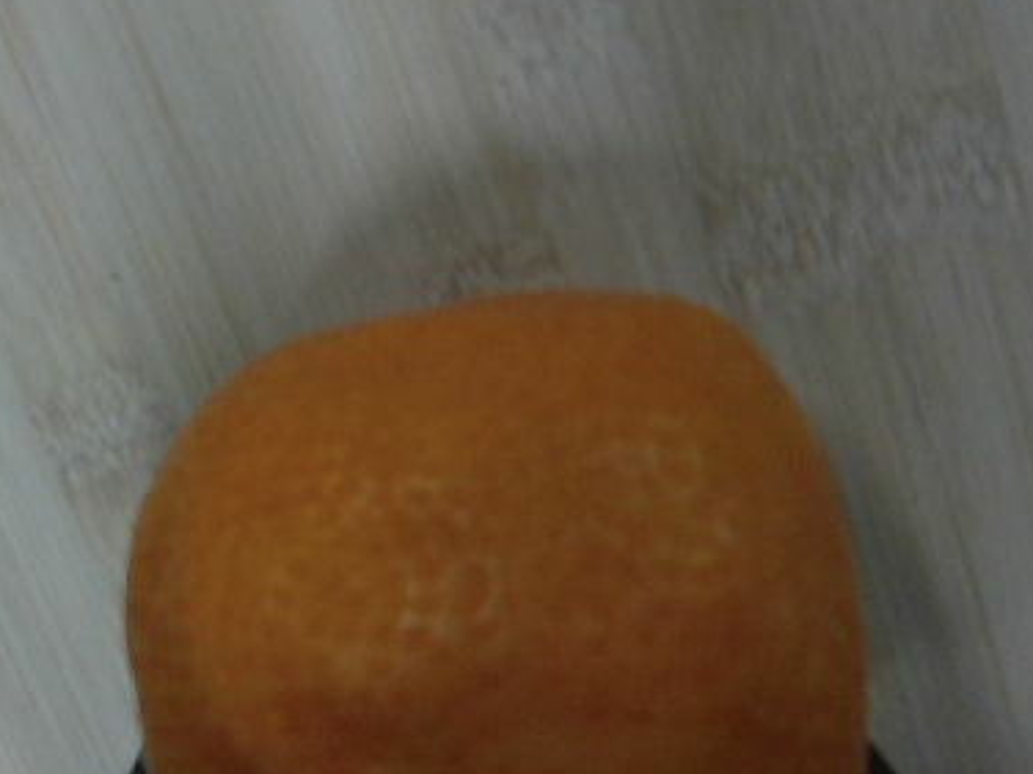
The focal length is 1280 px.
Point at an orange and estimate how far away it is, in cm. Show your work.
Location: (494, 618)
Opposite edges: (130, 634), (858, 634)
Apparent size = 858 − 130 = 728 px
True size ≈ 7.4 cm
Distance = focal length × true size ÷ apparent size = 1280 × 7.4 ÷ 728 = 13.0 cm
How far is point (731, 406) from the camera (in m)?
0.128
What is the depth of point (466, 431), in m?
0.121
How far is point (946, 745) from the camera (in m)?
0.179
